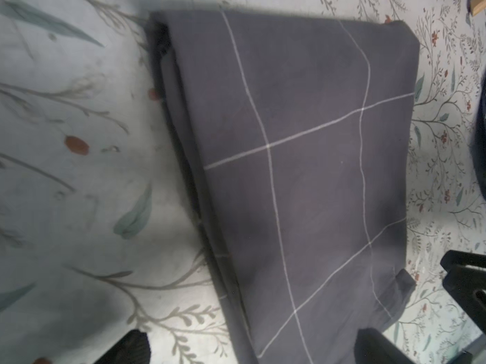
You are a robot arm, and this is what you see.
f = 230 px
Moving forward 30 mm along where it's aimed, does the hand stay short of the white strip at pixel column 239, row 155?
Yep
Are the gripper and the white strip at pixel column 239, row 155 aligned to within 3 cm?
Nope
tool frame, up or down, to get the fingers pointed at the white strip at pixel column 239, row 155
Up
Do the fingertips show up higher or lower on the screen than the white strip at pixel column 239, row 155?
Lower
